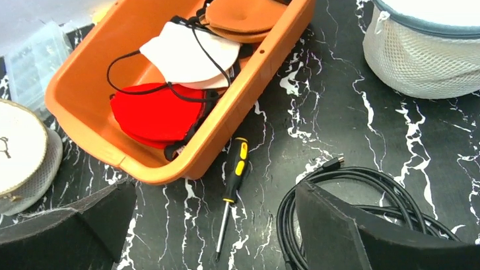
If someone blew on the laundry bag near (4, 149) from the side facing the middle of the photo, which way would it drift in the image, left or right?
left
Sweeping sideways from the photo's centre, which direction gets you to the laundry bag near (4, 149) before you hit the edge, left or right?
left
